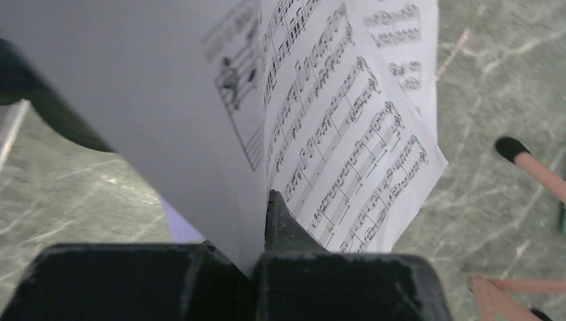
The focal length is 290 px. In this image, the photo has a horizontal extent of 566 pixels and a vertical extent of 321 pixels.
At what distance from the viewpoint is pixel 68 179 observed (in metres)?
0.227

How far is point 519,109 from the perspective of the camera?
28.9 cm

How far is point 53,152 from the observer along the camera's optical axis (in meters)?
0.220

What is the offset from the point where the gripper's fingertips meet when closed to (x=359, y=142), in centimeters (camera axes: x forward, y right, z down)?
(9.5, 7.1, -3.5)

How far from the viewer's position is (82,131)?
20.7 centimetres

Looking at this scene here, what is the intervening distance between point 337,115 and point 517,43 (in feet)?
0.662

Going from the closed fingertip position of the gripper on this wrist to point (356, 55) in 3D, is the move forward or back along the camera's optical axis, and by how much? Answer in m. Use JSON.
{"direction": "forward", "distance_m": 0.076}

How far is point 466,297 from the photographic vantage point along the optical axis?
1.120ft

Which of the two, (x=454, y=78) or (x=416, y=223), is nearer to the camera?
(x=454, y=78)

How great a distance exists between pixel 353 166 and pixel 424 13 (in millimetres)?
142

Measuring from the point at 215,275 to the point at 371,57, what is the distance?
0.236 m

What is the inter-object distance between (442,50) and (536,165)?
13.4cm

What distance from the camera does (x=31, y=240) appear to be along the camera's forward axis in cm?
23.4

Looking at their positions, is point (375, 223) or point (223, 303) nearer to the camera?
point (223, 303)

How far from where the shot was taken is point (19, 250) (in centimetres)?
23.4

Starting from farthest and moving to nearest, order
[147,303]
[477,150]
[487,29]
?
1. [477,150]
2. [487,29]
3. [147,303]

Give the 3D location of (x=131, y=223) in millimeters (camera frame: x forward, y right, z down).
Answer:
(245, -129, 52)

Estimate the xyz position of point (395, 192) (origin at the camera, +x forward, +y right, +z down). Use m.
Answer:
(0.271, 0.107, 0.028)

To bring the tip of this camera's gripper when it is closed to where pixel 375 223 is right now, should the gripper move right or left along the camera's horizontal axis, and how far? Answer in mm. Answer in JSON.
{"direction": "right", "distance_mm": 92}

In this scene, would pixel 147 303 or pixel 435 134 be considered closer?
pixel 147 303

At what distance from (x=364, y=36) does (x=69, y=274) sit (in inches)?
9.71

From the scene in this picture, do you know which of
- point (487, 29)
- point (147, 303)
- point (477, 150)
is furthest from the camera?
point (477, 150)

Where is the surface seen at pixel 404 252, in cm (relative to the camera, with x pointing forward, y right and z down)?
(30.7, 13.1, 9.6)

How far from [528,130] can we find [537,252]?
158 mm

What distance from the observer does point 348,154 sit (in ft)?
0.791

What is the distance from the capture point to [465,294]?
34.0 centimetres

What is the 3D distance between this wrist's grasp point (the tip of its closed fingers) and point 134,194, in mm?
148
